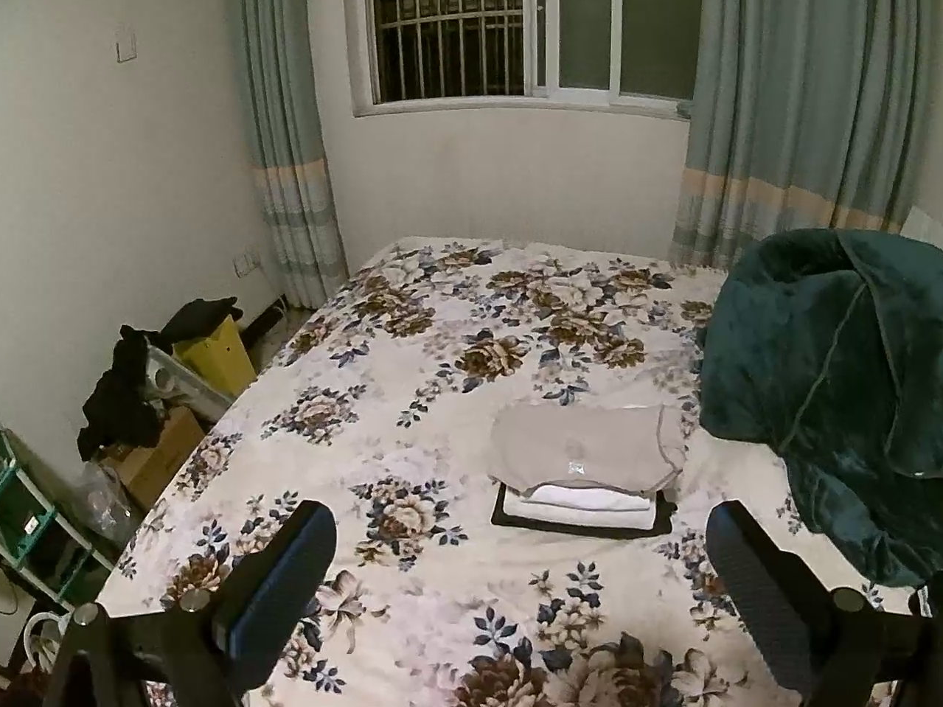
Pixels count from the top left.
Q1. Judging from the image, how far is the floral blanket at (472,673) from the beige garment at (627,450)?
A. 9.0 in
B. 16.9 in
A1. B

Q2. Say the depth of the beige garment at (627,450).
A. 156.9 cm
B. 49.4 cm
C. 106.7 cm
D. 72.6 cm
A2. D

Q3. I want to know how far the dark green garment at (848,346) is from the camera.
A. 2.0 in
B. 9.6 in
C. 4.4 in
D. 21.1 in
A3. D

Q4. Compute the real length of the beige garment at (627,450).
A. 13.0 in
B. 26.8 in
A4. A

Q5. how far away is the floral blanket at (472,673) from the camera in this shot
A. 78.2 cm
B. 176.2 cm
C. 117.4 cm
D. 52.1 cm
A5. D

